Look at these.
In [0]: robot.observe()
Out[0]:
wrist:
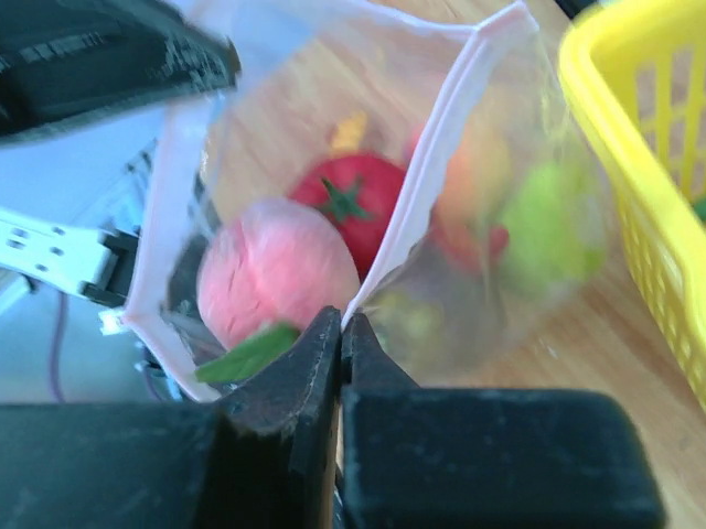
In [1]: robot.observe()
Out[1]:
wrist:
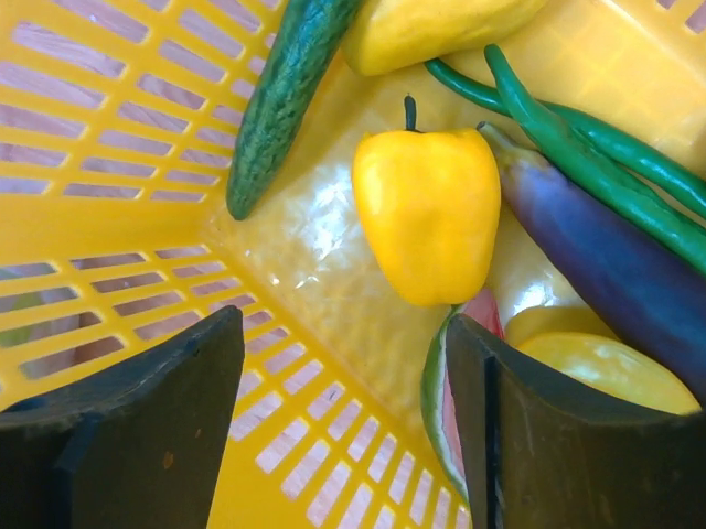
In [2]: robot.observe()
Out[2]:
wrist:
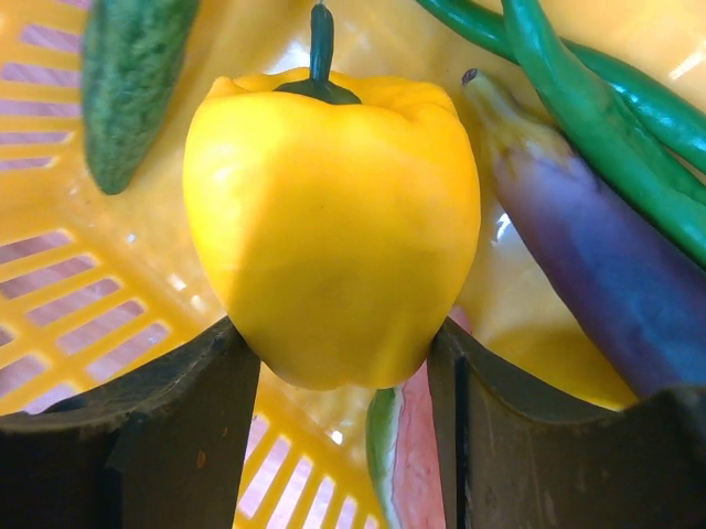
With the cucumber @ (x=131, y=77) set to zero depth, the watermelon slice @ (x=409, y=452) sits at 3.8 cm.
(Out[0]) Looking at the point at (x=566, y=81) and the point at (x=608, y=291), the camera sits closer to the point at (x=566, y=81).
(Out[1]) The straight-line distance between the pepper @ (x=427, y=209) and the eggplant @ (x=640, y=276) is 10.1 cm.
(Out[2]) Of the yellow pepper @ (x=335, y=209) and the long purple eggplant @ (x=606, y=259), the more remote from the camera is the long purple eggplant.
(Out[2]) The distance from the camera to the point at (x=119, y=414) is 6.8 cm.
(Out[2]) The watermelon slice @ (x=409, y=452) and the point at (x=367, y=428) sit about 2.2 cm from each other.
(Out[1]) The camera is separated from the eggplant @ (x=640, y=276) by 21.0 cm.
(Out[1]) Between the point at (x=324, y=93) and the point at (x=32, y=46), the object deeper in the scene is the point at (x=324, y=93).
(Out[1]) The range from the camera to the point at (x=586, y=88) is 24.2 cm.
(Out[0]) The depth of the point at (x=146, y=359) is 57.1 cm.
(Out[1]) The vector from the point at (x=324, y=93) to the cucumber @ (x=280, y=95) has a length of 5.5 cm.
